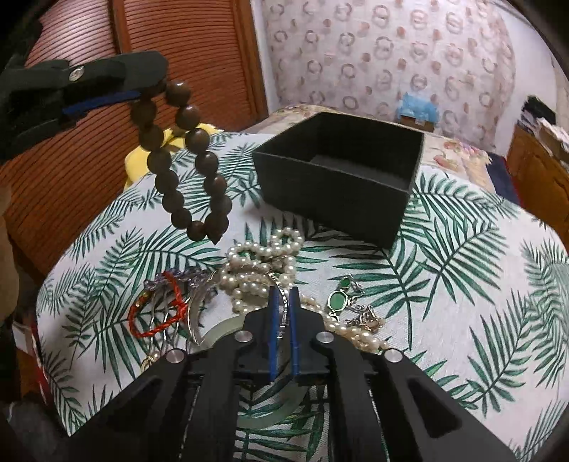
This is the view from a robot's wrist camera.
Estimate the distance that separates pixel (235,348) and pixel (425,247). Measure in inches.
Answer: About 6.3 inches.
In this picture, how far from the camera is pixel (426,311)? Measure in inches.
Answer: About 4.7 inches.
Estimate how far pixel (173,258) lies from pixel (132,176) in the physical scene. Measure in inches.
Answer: About 18.2 inches.
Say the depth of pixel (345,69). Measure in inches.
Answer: About 57.1 inches.
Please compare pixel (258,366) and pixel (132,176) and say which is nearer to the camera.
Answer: Pixel (258,366).
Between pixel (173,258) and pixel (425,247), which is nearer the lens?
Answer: Pixel (425,247).
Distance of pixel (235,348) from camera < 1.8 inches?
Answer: No.
